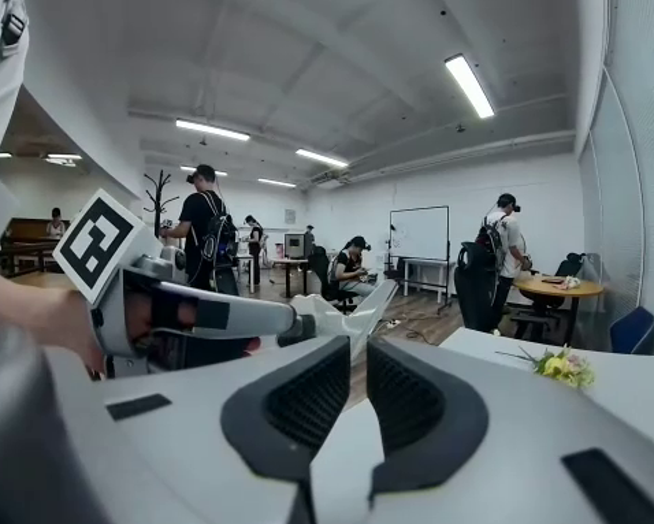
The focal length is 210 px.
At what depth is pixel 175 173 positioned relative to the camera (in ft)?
17.10

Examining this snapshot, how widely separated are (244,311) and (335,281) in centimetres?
272.6

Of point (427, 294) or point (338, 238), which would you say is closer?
point (427, 294)

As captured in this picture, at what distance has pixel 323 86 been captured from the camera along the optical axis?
2.95 meters

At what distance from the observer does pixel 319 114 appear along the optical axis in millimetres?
3764

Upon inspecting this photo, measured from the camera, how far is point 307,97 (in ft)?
10.68

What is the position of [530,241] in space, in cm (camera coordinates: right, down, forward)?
(327.4, -23.4, 239.9)

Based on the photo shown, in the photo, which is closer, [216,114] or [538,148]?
[538,148]

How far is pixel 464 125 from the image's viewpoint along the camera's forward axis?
245.0 centimetres

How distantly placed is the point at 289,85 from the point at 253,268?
383.5 cm

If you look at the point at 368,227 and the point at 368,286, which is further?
the point at 368,227

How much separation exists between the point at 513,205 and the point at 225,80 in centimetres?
481.7

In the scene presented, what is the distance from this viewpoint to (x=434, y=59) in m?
1.95

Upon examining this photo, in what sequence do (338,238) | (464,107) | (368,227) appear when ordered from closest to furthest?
(464,107), (368,227), (338,238)

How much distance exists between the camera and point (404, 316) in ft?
9.88

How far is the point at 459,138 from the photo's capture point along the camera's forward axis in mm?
3096

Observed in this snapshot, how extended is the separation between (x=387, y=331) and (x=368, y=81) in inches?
158.77

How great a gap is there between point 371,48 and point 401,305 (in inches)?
166.36

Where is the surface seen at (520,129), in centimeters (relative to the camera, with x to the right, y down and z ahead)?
(316.6, -213.9, 207.5)

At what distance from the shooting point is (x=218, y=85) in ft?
9.21

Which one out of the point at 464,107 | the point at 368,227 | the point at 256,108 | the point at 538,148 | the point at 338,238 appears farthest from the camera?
the point at 338,238

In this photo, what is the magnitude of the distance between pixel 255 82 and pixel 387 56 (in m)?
2.34

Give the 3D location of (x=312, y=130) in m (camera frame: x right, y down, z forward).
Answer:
(-0.425, -3.139, 4.398)
